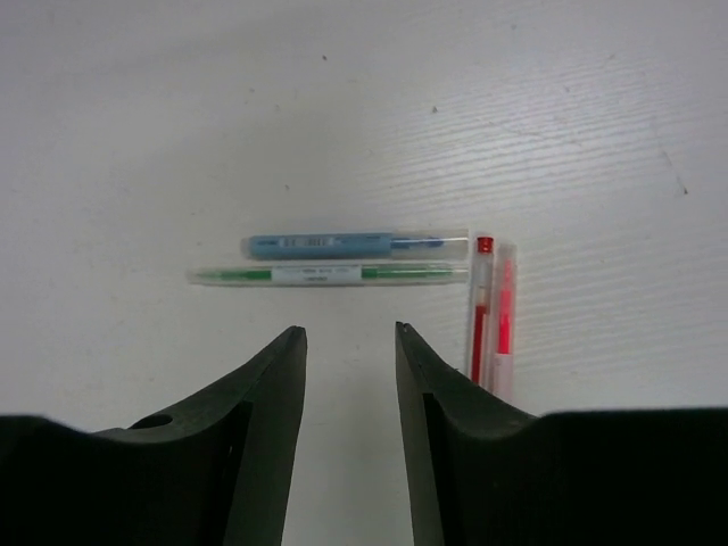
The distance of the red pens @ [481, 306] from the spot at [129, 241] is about 203 mm.
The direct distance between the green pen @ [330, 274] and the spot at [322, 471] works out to 105 mm.
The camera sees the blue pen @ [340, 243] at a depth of 228 mm.
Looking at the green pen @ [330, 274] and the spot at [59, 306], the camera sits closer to the green pen @ [330, 274].
